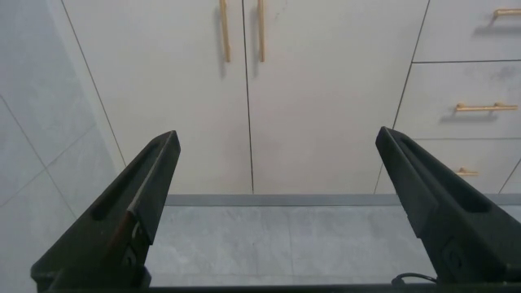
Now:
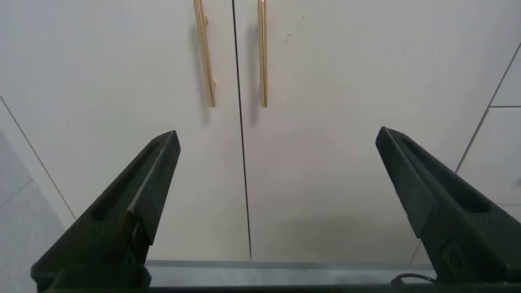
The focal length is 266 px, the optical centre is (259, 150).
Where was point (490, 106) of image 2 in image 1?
[413, 62]
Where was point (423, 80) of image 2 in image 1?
[365, 43]
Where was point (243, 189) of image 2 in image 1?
[248, 128]
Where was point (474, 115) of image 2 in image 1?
[403, 68]
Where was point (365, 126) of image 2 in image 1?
[331, 77]
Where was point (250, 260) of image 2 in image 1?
[252, 192]
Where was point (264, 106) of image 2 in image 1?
[262, 61]
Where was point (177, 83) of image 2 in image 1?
[204, 47]
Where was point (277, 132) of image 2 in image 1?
[270, 82]
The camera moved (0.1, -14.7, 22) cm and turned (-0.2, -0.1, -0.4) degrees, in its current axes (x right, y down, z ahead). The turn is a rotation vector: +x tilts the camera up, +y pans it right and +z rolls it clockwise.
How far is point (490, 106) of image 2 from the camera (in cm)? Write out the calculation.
Same point in image 1: (413, 62)
Lens distortion: too large to triangulate
Depth by eye ≈ 43.7 cm
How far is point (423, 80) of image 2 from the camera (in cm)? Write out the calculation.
Same point in image 1: (365, 43)
Lens distortion: small
Without the rotation = (365, 43) rotated by (0.2, 0.1, 0.4) degrees = (366, 43)
Shift in x = 366 - 423 = -57 px
Pixels from centre = 366 - 259 = 107 px
Depth = (focal length × move right - pixels from centre × move ahead) / shift = (266 × 0.1 - 107 × 22) / (-57) = (26.6 - 2354) / (-57) = -2327.4 / (-57) = 40.8 cm
